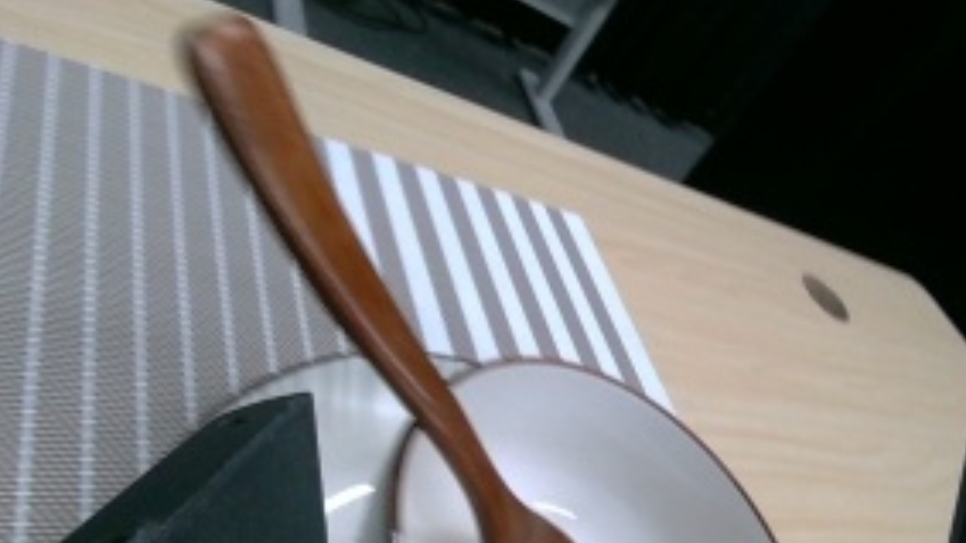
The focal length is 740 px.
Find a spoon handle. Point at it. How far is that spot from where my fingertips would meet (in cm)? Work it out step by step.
Where the fingertips would meet: at (636, 428), depth ≈ 11.4 cm
Spoon handle: at (233, 63), depth ≈ 11.8 cm
Forward = object depth − fingertip depth = 11.8 − 11.4 = 0.4 cm
Right of the fingertips ≈ -6.4 cm
Down from the fingertips ≈ -5.8 cm
Distance = √(forward² + right² + down²) = √(0.4² + (-6.4)² + (-5.8)²) = 8.6 cm
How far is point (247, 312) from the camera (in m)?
0.250
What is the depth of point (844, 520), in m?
0.387
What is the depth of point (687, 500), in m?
0.216
